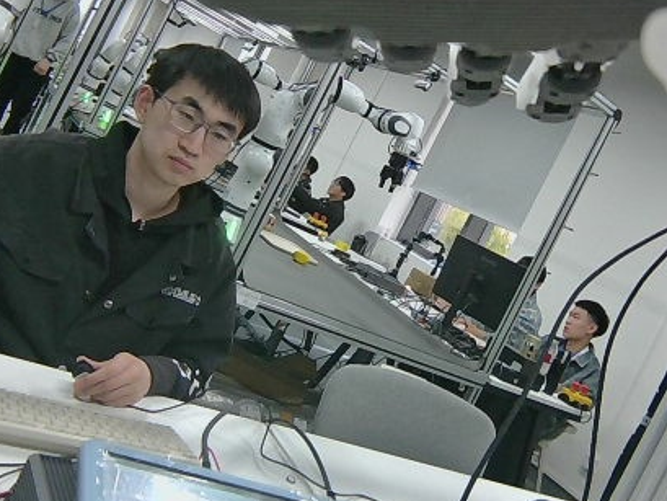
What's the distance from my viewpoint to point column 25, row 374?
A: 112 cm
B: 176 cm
A
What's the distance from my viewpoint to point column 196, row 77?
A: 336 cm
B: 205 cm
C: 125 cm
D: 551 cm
C
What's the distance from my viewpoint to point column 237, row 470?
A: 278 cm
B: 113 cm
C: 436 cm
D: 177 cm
B
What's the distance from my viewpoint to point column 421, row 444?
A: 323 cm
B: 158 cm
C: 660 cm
B
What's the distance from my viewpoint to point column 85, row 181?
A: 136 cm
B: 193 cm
A
